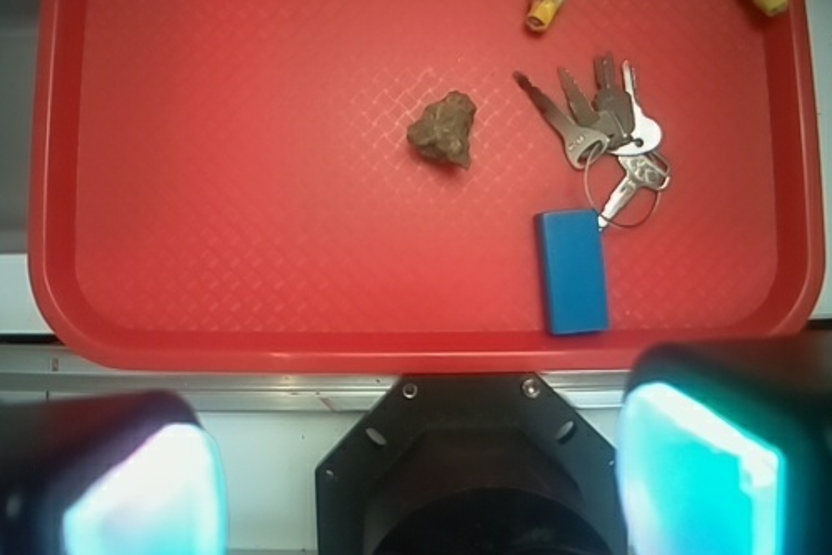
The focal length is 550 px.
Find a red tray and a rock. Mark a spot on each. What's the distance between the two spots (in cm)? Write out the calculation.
Red tray: at (254, 324), depth ≈ 28.2 cm
Rock: at (444, 129), depth ≈ 25.9 cm
Offset in the image plane ≈ 13.7 cm
Depth offset = 28.2 − 25.9 = 2.3 cm
Total distance = √(offset in the image plane² + depth offset²) = √(13.7² + 2.3²) = 13.9 cm
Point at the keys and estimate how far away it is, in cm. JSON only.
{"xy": [601, 124], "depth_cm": 28.2}
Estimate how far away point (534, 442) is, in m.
0.250
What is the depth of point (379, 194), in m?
0.287
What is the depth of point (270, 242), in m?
0.285
